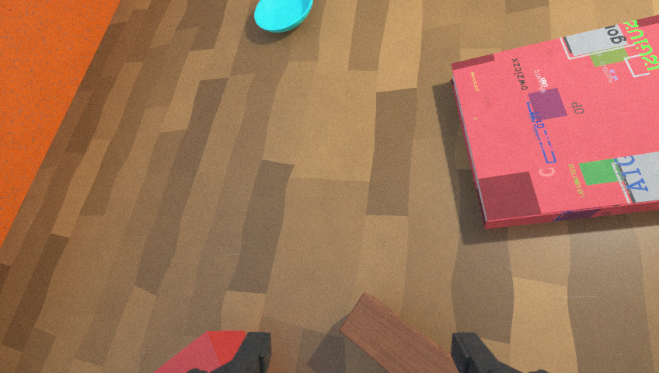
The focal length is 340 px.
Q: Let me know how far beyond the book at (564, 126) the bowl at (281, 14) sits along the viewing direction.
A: about 186 mm
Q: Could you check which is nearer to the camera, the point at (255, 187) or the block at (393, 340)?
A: the block at (393, 340)
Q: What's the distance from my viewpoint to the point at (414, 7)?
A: about 399 mm
